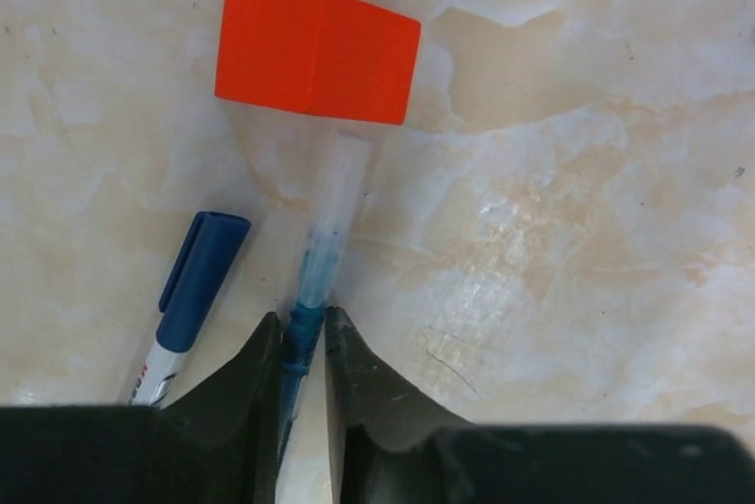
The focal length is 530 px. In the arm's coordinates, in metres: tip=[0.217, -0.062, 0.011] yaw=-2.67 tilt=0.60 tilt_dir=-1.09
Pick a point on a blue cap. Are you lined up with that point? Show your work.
Blue cap: pixel (216, 233)
Spot straight below the gripper: (306, 320)
Gap right in the image ≈ -0.023 m
Gap up in the image ≈ 0.027 m
Image right, in the arm's axes = (cos(yaw), sin(yaw)) = (cos(-2.67), sin(-2.67)) = (-0.891, -0.454)
Image up, in the arm's axes = (-sin(yaw), cos(yaw)) = (0.454, -0.891)
Move = gap right * image right + gap up * image up = -0.023 * (-0.891, -0.454) + 0.027 * (0.454, -0.891) = (0.033, -0.014) m
Target = tip + move = (0.217, -0.062) + (0.033, -0.014) = (0.250, -0.076) m
Length of the move = sqrt(0.033^2 + (-0.014)^2) = 0.036 m
Lined up (within 0.02 m)? 0.036 >= 0.02, so no
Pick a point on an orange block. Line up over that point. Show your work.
Orange block: pixel (318, 50)
Spot straight below the gripper: (306, 320)
Gap right in the image ≈ 0.001 m
Gap up in the image ≈ 0.069 m
Image right, in the arm's axes = (cos(yaw), sin(yaw)) = (cos(-2.67), sin(-2.67)) = (-0.891, -0.454)
Image up, in the arm's axes = (-sin(yaw), cos(yaw)) = (0.454, -0.891)
Move = gap right * image right + gap up * image up = 0.001 * (-0.891, -0.454) + 0.069 * (0.454, -0.891) = (0.030, -0.062) m
Target = tip + move = (0.217, -0.062) + (0.030, -0.062) = (0.247, -0.124) m
Length of the move = sqrt(0.030^2 + (-0.062)^2) = 0.069 m
Lined up already (within 0.02 m)? 0.069 >= 0.02, so no
